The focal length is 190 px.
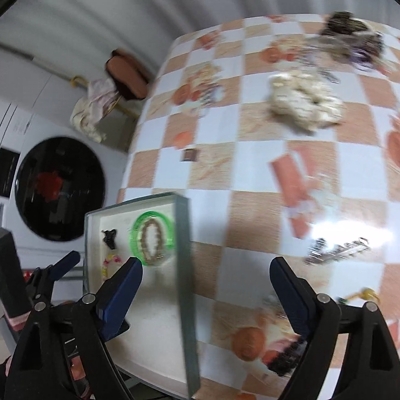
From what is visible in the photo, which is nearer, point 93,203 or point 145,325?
point 145,325

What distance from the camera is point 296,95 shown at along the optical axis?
0.527 ft

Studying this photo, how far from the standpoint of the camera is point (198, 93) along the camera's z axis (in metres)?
0.291

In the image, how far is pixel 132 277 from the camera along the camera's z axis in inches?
3.70

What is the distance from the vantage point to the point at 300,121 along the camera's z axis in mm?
176

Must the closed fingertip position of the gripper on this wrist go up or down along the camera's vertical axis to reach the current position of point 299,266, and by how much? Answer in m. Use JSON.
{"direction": "down", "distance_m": 0.025}

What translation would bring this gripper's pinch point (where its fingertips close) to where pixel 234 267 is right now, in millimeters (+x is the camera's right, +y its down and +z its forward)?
(34, 34, 77)

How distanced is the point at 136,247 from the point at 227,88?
0.922 feet

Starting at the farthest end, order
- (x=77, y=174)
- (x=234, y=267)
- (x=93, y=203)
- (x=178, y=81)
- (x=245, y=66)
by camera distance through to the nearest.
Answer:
1. (x=93, y=203)
2. (x=77, y=174)
3. (x=178, y=81)
4. (x=245, y=66)
5. (x=234, y=267)

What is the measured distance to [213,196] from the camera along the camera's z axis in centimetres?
23.6

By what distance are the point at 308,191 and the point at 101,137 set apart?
90.4 cm

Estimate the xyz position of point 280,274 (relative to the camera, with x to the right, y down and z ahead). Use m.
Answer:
(0.045, 0.041, 0.094)

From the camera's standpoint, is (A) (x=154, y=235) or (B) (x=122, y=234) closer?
(A) (x=154, y=235)

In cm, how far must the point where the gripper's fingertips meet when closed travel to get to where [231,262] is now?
9.1

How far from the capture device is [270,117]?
0.724 ft

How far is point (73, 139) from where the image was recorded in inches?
28.92

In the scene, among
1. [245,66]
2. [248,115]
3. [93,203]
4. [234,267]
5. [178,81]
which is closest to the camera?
[234,267]

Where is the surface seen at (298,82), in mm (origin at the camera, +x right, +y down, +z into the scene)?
(113, -140, 169)

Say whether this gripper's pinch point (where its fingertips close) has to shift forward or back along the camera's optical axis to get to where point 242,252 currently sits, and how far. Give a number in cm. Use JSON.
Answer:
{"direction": "forward", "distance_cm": 7.7}

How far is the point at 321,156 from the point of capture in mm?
180

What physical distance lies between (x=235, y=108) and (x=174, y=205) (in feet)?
0.537

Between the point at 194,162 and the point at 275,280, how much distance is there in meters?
0.198

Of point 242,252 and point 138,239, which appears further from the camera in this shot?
point 138,239

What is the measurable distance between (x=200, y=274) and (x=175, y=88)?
330mm

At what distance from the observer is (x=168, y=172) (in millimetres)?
279

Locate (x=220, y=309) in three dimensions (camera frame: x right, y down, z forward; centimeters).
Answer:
(2.4, 13.1, 19.9)

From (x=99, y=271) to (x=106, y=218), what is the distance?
0.105 metres
